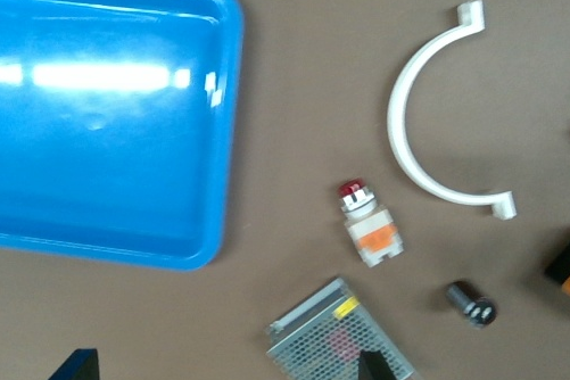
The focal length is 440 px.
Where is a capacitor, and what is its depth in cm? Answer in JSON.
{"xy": [476, 306], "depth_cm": 40.5}
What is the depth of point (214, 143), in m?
0.40
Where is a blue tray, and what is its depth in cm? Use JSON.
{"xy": [62, 96], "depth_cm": 42.8}
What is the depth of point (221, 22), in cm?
38.5
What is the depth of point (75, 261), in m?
0.47
